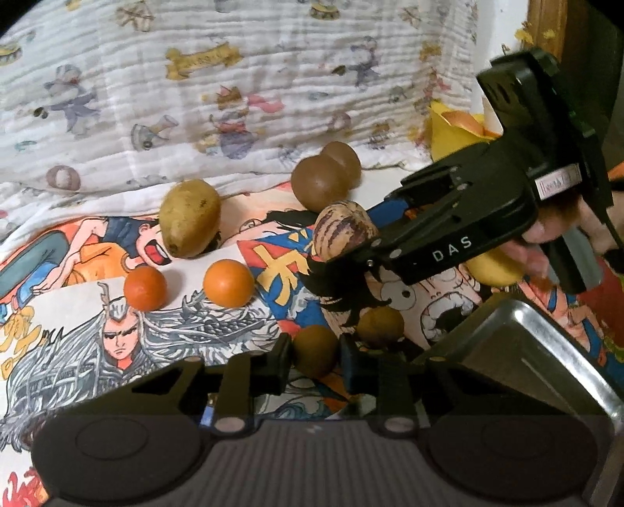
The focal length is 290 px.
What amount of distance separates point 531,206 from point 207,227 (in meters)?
0.219

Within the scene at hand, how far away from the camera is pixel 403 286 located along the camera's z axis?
0.740 feet

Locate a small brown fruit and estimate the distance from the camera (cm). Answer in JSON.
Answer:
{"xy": [314, 349], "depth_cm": 14.5}

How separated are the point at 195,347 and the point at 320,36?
0.312 meters

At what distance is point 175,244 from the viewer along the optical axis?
203mm

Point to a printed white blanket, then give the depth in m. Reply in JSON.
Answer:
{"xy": [234, 78], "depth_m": 0.222}

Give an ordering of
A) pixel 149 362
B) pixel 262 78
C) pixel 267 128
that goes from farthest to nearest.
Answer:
1. pixel 267 128
2. pixel 262 78
3. pixel 149 362

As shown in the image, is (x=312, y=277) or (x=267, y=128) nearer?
(x=312, y=277)

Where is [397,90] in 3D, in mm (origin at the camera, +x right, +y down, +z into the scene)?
(111, -244, 325)

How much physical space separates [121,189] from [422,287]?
0.969ft

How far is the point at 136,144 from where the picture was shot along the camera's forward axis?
0.213 metres

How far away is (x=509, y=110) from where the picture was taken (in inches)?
5.15

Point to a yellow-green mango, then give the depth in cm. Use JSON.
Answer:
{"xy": [190, 217], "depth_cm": 20.6}

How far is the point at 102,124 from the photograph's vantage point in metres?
0.181

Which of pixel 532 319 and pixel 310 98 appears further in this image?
pixel 310 98

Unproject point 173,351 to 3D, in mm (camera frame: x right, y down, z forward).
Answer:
(-91, 52, 165)

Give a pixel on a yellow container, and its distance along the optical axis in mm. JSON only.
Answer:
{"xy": [449, 133], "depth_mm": 316}

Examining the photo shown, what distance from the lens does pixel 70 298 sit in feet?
0.559

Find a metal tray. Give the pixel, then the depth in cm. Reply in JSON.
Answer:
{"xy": [546, 351], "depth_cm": 18.0}

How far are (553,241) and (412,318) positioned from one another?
0.383ft

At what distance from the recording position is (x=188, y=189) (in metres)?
0.213

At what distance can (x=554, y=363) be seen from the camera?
0.559 feet
